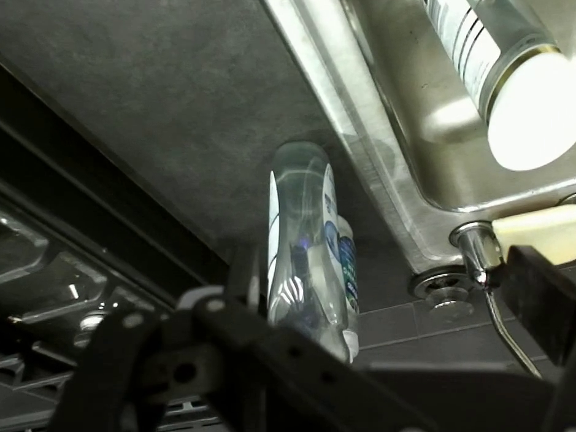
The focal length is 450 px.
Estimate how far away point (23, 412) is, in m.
0.591
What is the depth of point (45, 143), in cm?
32.0
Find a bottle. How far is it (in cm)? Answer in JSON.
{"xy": [306, 300], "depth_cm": 29.1}
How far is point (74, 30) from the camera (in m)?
0.287
